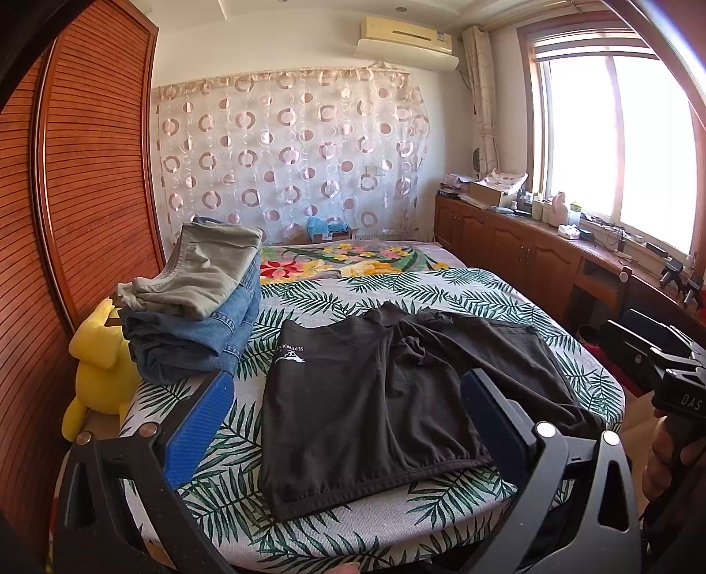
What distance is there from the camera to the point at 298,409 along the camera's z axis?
0.869 feet

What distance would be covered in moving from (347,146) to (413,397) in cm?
205.9

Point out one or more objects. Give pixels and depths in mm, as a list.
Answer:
- black pants (388, 406): 266 mm
- bed (441, 292): 499 mm

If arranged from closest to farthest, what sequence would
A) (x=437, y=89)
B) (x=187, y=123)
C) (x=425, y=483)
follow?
(x=425, y=483) → (x=187, y=123) → (x=437, y=89)

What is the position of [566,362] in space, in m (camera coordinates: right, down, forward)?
(0.330, 0.099, 0.303)

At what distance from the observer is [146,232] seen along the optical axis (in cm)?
95.3

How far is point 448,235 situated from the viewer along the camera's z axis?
6.958ft

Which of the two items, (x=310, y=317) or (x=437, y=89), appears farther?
(x=437, y=89)

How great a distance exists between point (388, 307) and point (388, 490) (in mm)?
286

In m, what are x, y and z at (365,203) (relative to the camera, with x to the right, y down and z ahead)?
(0.149, -0.757, 2.125)

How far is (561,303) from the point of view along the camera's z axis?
1.144 m

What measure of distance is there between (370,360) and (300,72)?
220.1 centimetres

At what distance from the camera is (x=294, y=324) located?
1.201 feet

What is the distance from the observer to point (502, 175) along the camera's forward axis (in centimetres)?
173.8

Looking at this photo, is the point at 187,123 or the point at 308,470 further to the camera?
the point at 187,123

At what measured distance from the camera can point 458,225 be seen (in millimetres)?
1987

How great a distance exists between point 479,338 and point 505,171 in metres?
2.076

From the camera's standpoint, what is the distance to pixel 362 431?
238 mm
